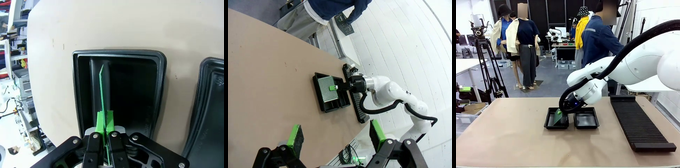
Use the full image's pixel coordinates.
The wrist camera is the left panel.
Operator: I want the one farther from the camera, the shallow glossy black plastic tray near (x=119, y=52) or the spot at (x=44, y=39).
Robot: I think the spot at (x=44, y=39).
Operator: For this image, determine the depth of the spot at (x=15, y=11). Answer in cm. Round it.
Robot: Its depth is about 84 cm.
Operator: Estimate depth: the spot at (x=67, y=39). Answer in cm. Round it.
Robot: The camera is 24 cm from the spot at (x=67, y=39).
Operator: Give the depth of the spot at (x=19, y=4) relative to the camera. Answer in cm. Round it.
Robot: The camera is 86 cm from the spot at (x=19, y=4).
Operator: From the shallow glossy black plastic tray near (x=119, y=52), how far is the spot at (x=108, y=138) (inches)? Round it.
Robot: Close to 3 in.
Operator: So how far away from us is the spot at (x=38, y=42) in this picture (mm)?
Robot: It's about 354 mm away.
